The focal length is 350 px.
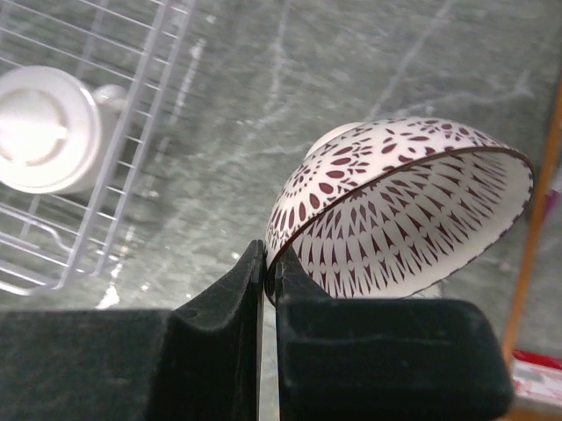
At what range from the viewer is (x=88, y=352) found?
0.102 feet

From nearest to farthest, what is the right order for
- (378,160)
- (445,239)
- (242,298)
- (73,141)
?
(242,298), (378,160), (445,239), (73,141)

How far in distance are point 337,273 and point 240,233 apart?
0.207 m

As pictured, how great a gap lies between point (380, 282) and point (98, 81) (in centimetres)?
36.3

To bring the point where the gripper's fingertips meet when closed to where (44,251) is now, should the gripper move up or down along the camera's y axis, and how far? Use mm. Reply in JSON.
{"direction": "down", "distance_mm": 31}

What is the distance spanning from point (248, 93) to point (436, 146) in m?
0.303

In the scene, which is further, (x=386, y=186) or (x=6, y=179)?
(x=6, y=179)

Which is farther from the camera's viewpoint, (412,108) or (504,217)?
(412,108)

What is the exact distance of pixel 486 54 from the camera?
37.8 cm

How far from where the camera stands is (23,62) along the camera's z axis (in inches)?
14.63

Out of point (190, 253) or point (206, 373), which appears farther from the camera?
point (190, 253)

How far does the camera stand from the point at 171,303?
1.245 feet

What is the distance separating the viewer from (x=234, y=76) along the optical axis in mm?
375

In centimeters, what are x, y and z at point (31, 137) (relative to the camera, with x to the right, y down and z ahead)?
(-20.6, -5.7, 27.4)

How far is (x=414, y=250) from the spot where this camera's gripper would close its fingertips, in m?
0.083

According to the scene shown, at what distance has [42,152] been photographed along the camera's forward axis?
0.905ft

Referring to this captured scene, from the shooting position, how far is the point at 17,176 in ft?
0.922

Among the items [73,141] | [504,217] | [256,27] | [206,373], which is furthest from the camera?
[256,27]

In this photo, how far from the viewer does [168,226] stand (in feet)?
1.239

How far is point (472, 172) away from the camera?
157mm

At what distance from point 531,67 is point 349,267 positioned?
358 millimetres

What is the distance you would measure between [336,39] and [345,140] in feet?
0.988

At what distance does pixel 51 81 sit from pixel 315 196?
28.5 centimetres

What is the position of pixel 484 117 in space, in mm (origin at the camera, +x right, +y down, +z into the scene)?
(218, -100, 380)

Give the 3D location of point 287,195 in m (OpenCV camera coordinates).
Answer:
(0.000, -0.005, 0.128)

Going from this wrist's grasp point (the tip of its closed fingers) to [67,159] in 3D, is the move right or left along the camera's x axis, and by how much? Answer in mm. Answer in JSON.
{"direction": "left", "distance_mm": 177}

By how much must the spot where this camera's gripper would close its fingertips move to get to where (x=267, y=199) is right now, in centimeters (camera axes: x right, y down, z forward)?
(-1.9, -2.6, 22.9)
